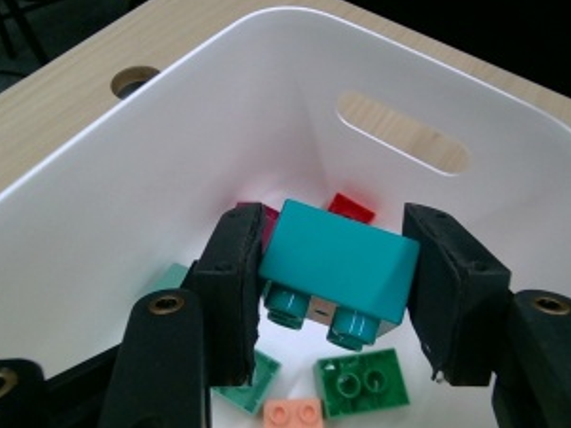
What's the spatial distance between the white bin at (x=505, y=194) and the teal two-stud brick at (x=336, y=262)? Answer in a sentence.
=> The estimated distance from the teal two-stud brick at (x=336, y=262) to the white bin at (x=505, y=194) is 16.6 centimeters.
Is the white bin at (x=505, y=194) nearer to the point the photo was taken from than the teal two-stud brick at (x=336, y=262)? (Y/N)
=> N
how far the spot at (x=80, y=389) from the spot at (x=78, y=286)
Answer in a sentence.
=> The Euclidean distance from the spot at (x=80, y=389) to the spot at (x=78, y=286) measures 14.6 centimeters.
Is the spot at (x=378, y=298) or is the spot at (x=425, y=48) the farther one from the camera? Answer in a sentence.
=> Given the spot at (x=378, y=298) and the spot at (x=425, y=48), the farther one from the lens is the spot at (x=425, y=48).
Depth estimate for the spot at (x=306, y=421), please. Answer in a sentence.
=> The spot at (x=306, y=421) sits 21.7 centimeters from the camera.
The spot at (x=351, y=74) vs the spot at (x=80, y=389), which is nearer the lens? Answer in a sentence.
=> The nearer to the camera, of the spot at (x=351, y=74) and the spot at (x=80, y=389), is the spot at (x=80, y=389).
